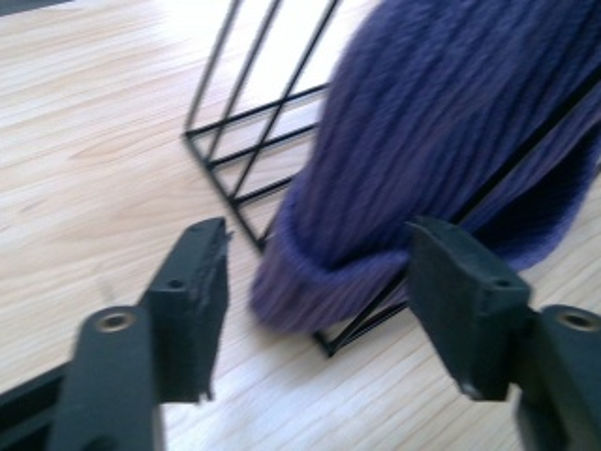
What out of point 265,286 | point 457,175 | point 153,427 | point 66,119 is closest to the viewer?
point 153,427

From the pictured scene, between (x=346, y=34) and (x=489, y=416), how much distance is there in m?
0.29

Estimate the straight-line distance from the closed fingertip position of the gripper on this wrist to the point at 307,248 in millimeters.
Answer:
31

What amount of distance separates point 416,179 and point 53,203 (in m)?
0.19

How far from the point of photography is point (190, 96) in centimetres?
27.8

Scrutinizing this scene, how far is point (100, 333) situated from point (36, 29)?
1.135 ft

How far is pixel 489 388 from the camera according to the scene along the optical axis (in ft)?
0.26

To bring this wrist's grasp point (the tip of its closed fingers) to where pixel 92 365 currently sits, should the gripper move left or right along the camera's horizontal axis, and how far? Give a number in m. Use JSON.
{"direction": "left", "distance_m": 0.033}

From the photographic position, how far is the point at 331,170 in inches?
5.00

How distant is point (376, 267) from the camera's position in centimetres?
15.1

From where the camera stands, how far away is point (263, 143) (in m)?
0.23

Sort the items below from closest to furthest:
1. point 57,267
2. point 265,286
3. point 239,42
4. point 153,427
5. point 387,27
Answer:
point 153,427, point 387,27, point 265,286, point 57,267, point 239,42

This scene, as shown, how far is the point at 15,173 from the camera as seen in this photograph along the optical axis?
226mm

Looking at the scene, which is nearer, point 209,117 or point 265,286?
point 265,286

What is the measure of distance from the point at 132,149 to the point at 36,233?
74mm

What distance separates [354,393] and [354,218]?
8.8cm

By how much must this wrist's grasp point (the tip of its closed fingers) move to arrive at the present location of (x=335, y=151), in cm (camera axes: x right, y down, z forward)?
(0.7, -3.0, 1.0)

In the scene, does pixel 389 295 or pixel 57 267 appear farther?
pixel 57 267

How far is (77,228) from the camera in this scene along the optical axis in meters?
0.21

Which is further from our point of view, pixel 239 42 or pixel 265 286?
pixel 239 42

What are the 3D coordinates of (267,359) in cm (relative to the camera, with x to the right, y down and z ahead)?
(-1.5, 6.1, 18.4)

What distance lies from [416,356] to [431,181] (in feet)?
0.30

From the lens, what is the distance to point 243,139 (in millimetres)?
258

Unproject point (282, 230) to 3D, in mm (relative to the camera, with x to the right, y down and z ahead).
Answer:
(-6, 2, 145)

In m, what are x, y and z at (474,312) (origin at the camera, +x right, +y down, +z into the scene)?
(0.032, 0.016, 0.076)

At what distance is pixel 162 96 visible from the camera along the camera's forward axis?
275 millimetres

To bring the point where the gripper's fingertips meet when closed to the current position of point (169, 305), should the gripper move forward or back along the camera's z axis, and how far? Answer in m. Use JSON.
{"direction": "back", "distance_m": 0.044}
